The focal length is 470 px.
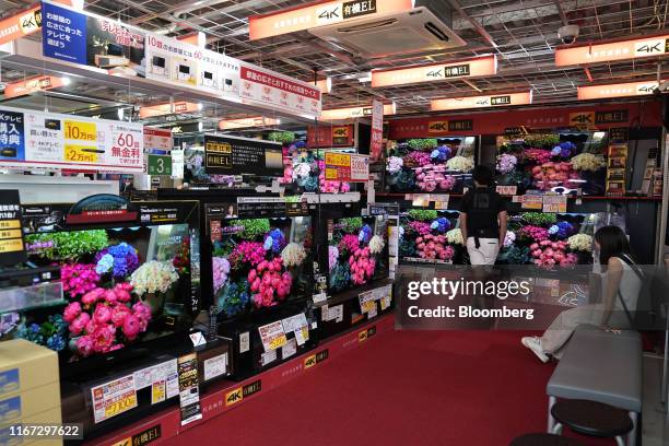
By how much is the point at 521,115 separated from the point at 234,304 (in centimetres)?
561

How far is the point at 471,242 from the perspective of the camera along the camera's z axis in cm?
560

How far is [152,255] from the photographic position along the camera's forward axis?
277 centimetres

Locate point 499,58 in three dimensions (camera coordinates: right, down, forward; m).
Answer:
(2.96, -2.96, 8.48)

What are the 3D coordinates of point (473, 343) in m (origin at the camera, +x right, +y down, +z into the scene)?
(1.42, 1.23, 4.82)

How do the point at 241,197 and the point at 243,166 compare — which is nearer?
the point at 241,197

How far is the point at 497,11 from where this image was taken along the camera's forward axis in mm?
6277

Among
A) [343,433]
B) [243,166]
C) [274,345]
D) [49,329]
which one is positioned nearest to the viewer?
[49,329]

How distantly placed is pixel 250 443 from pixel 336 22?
3464 millimetres

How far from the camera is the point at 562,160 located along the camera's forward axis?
265 inches

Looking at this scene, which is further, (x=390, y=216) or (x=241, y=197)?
(x=390, y=216)

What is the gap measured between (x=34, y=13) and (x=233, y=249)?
11.9 feet

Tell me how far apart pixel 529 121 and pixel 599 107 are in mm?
916

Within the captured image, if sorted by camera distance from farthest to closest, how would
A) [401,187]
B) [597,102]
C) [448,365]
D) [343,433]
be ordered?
[597,102]
[401,187]
[448,365]
[343,433]

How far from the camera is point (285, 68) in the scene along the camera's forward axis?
9695 mm

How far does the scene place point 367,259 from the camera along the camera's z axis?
16.4 ft

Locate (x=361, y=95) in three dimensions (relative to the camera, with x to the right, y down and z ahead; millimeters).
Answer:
(693, -3294, 12203)

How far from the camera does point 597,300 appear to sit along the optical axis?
4309 millimetres

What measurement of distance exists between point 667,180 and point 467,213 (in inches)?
81.6

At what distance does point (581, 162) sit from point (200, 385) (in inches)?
230

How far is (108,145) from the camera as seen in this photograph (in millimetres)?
3953

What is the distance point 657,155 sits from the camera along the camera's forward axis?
6211 mm
